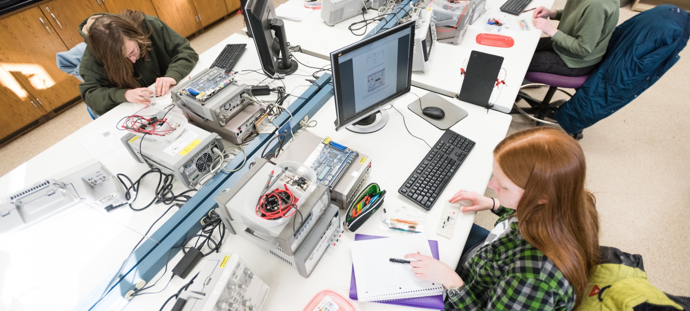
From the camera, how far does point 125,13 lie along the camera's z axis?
1.77 meters

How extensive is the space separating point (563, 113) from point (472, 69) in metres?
1.09

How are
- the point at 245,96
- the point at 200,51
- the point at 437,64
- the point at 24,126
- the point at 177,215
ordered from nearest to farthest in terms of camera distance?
1. the point at 177,215
2. the point at 245,96
3. the point at 437,64
4. the point at 24,126
5. the point at 200,51

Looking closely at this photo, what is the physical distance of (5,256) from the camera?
111 centimetres

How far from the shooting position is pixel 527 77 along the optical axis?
2.18m

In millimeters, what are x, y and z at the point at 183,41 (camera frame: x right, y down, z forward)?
(-1081, -758, 2038)

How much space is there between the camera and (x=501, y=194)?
0.98m

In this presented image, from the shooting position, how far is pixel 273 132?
1.54 meters

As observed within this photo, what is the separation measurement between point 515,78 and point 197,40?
360cm

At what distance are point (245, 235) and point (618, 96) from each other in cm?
232

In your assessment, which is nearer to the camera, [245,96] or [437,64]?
[245,96]

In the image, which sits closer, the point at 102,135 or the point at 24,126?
the point at 102,135

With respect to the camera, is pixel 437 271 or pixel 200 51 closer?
pixel 437 271

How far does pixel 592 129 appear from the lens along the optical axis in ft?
8.28

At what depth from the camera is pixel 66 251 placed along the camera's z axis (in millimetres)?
1138

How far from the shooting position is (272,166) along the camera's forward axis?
1076mm

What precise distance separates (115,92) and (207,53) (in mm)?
650

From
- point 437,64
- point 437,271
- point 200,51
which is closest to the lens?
point 437,271

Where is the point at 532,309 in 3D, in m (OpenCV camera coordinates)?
(0.52, 0.42, 0.86)

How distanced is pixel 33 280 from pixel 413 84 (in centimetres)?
192

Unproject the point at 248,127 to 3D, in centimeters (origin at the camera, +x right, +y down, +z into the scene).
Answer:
(-47, -14, 150)

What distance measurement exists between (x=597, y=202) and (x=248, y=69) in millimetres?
2463

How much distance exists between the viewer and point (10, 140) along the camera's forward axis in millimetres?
2679
